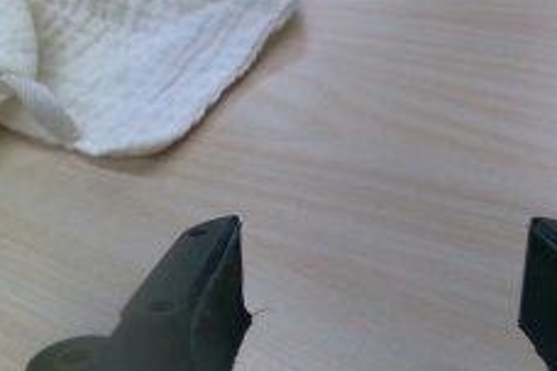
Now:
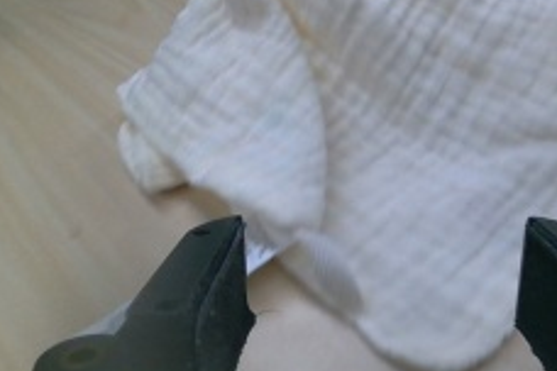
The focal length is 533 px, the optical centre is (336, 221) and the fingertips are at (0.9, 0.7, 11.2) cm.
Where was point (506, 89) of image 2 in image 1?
out of view
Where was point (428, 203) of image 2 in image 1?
[133, 61]
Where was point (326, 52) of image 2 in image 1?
out of view
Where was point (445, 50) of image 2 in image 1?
out of view
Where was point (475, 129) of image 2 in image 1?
[166, 6]
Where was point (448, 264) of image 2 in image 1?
[150, 93]
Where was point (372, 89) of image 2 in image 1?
out of view
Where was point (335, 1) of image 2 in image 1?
out of view
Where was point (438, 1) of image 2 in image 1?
out of view
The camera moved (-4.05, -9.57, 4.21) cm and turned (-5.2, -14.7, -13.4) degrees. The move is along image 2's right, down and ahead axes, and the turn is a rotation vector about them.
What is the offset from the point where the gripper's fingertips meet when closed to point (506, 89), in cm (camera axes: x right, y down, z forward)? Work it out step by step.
Match in image 1: out of view, so can't triangulate
Depth ≈ 19.7 cm
Right of the camera = (x - centre x) × depth / focal length = (506 - 336) × 19.7 / 533 = 6.3 cm
Down from the camera = (y - centre y) × depth / focal length = (89 - 221) × 19.7 / 533 = -4.9 cm
Offset = (right, down, depth) - fingertips = (6.3, -4.9, 19.7) - (0.9, 0.7, 11.2) = (5.4, -5.6, 8.5) cm
Between the fingers? no
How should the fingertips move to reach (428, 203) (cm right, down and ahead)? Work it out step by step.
Match in image 1: (133, 61)
Lens distortion: small
Without the rotation = (133, 61) rotated by (5.2, 14.7, 13.4) degrees = (320, -10)
Parallax in y = -10 - 203 = -213 px
Pixels from centre = -10 - 221 = -231 px
Depth = (focal length × move down - pixels from centre × move ahead) / parallax = (533 × (-9.57) - (-231) × 4.21) / (-213) = (-5100.81 - (-972.51)) / (-213) = -4128.3 / (-213) = 19.4 cm
Right of the camera = (x - centre x) × depth / focal length = (428 - 336) × 19.4 / 533 = 3.3 cm
Down from the camera = (y - centre y) × depth / focal length = (203 - 221) × 19.4 / 533 = -0.7 cm
Offset = (right, down, depth) - fingertips = (3.3, -0.7, 19.4) - (0.9, 0.7, 11.2) = (2.4, -1.4, 8.2) cm
Between the fingers? no
